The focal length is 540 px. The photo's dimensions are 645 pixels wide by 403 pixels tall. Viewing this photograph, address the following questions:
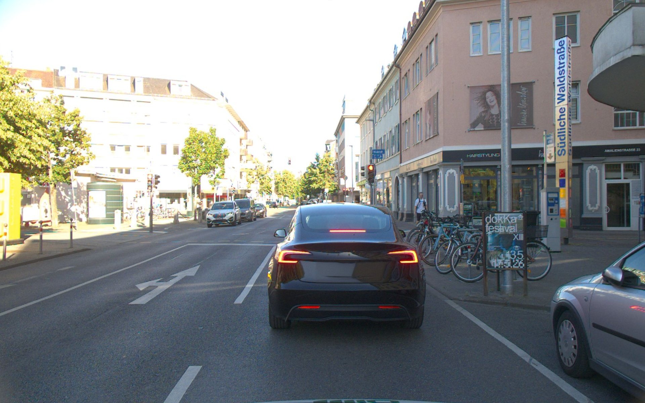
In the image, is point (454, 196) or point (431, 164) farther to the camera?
point (431, 164)

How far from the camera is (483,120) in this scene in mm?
26839

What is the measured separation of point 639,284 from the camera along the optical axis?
3946 mm

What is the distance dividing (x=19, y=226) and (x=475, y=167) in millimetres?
20219

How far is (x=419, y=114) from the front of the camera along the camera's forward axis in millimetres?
33039

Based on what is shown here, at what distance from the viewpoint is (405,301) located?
18.7ft

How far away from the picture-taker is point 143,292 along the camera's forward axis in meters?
9.21

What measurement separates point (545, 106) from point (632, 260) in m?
23.7

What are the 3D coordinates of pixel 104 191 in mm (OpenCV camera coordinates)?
(-14880, -426, 36190)

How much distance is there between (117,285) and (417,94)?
87.0 ft

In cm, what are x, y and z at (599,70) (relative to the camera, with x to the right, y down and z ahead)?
(508, -228, 1013)

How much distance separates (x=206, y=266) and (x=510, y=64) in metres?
7.88

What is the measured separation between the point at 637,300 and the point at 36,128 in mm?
22518

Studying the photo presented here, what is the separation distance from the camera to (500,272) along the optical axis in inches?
354

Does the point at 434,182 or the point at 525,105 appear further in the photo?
the point at 434,182

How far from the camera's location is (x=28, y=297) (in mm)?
9217

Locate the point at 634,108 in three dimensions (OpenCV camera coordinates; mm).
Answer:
(8059, -2246, 14243)

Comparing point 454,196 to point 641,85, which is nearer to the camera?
point 641,85

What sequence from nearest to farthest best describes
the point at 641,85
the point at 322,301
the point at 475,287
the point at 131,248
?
the point at 322,301, the point at 475,287, the point at 641,85, the point at 131,248

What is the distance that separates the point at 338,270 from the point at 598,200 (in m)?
23.0

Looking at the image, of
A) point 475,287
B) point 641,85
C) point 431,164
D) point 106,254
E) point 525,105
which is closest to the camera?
point 475,287

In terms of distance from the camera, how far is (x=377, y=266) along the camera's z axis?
561 centimetres

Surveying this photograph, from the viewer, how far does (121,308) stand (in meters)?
7.69
